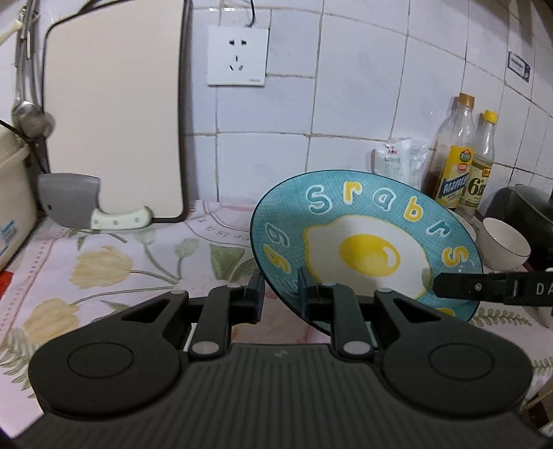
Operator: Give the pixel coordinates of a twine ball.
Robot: I can't see the twine ball here.
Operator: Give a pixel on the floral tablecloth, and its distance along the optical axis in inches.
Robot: x=103, y=262, 11.6 in
